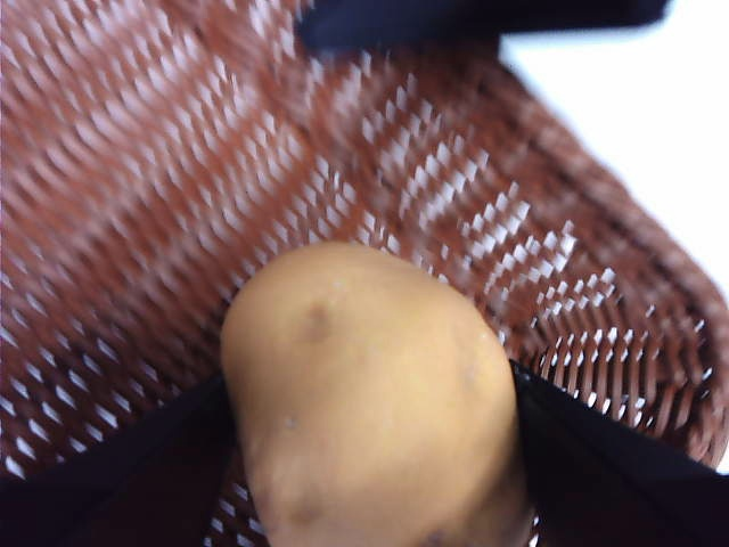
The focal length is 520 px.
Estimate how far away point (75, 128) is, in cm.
18.0
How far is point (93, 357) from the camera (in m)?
0.17
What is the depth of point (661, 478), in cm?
6.0
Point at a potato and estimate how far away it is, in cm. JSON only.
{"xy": [368, 376], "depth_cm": 8.5}
